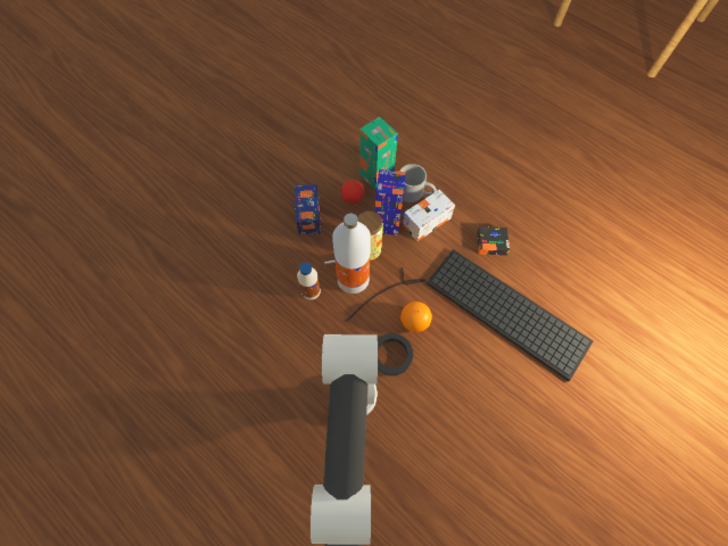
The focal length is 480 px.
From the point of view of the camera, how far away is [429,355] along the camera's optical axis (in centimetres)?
122.8

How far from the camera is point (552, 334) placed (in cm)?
123.5

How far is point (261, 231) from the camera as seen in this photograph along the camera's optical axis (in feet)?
4.532

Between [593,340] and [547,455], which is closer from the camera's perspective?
[547,455]

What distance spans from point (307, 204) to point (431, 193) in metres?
0.363

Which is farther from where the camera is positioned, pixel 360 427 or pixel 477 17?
pixel 477 17

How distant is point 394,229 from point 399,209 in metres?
0.102

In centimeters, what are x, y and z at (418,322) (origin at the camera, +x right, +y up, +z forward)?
(13.5, -12.4, 119.7)

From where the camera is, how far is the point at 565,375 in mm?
1193

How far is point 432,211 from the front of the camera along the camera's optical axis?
1328 mm

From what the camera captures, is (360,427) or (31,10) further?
(31,10)

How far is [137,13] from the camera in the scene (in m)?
1.776

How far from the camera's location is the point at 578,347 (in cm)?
122.1

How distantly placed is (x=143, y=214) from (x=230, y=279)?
1.139ft

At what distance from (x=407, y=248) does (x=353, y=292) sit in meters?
0.207

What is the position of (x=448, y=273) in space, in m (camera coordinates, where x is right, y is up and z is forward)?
(0.231, -0.002, 1.308)

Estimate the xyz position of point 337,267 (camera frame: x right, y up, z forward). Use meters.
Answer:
(-0.067, 0.013, 1.204)

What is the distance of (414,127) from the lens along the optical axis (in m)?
1.548

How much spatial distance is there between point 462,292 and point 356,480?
638 mm

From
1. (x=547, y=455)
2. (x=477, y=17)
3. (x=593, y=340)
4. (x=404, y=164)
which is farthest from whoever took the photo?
(x=477, y=17)

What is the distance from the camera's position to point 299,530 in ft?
3.471

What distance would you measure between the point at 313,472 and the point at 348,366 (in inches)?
16.94

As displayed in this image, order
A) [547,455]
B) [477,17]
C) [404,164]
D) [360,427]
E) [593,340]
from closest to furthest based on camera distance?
[360,427] < [547,455] < [593,340] < [404,164] < [477,17]
